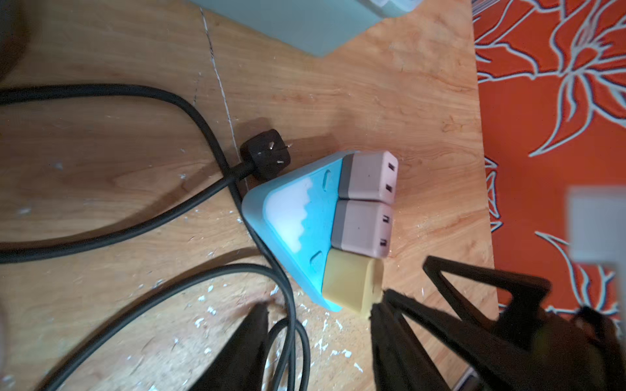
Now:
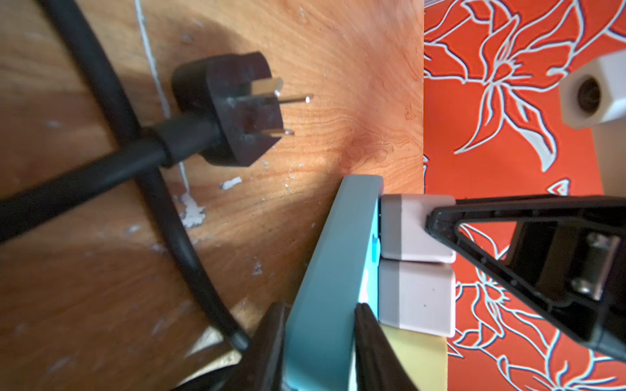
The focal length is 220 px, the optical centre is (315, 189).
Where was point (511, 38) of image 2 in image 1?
[592, 19]
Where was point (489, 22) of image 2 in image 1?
[560, 9]
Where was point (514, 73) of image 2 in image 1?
[601, 57]
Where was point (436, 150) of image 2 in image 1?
[504, 155]
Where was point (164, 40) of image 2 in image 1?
[236, 138]
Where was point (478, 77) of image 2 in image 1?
[552, 69]
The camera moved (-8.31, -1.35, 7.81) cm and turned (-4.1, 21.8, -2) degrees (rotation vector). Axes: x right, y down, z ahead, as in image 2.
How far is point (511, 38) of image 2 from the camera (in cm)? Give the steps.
Match in image 1: (592, 19)
Lens distortion: small, but non-square pixels can throw off triangulation
Depth by eye ≈ 47.7 cm
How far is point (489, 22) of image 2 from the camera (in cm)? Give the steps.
Match in image 1: (560, 9)
Lens distortion: small, but non-square pixels can throw off triangulation
Depth by eye ≈ 49.3 cm
